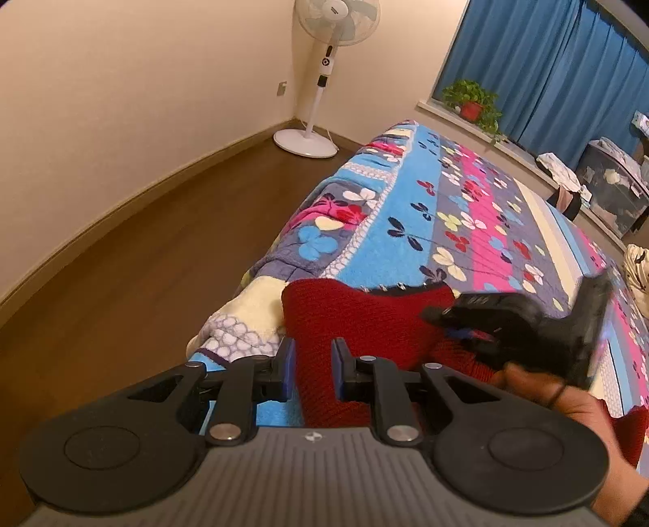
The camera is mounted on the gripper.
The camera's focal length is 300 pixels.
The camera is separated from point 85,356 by 64.4 centimetres.
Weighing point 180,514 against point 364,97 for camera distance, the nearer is point 180,514.
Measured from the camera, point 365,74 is 153.1 centimetres away.
